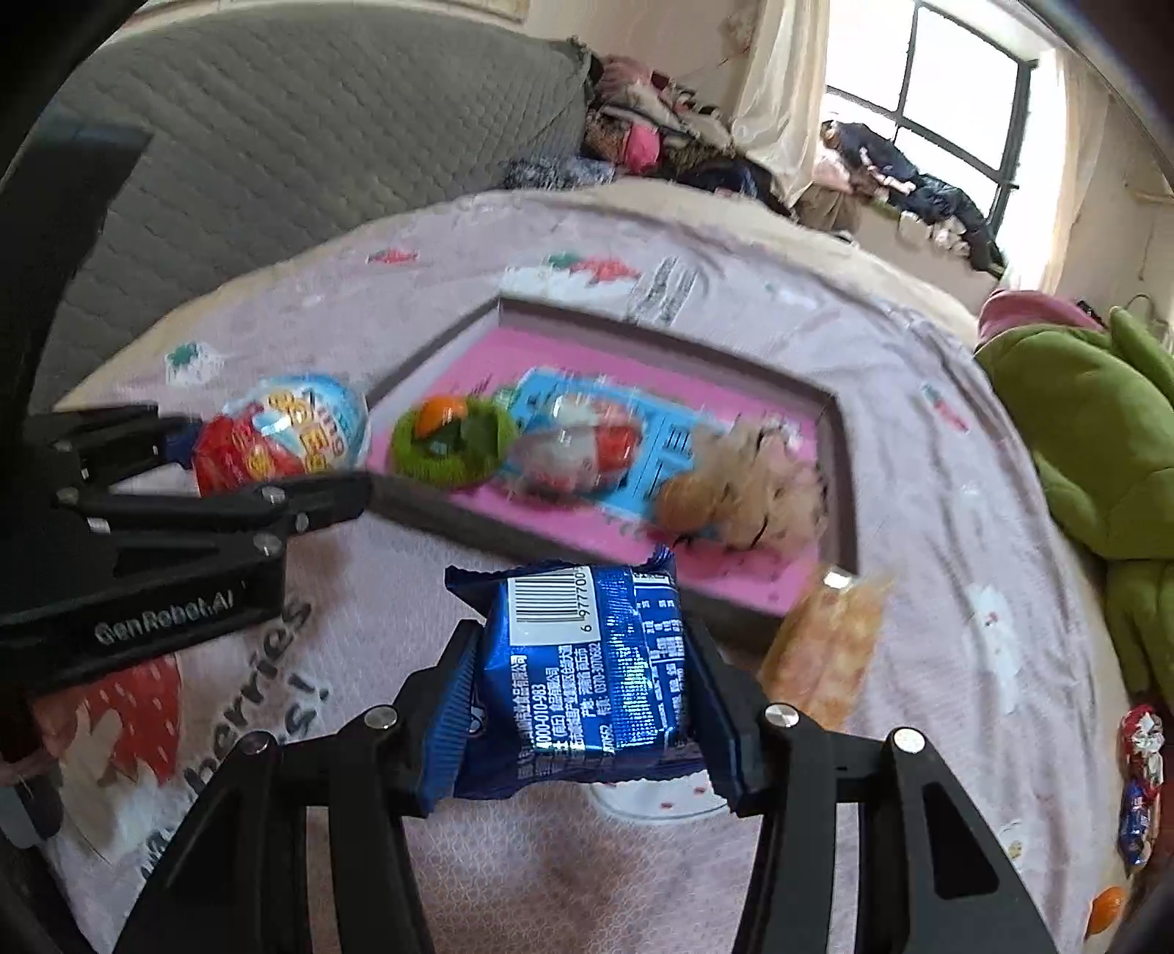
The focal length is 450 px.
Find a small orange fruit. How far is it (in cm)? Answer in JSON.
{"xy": [442, 409], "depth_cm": 24.1}
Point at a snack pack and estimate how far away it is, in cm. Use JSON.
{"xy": [295, 425], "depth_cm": 12.0}
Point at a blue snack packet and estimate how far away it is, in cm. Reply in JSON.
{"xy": [580, 660], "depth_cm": 9.9}
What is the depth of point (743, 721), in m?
0.075
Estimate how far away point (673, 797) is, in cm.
14.7
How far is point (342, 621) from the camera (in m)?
0.186
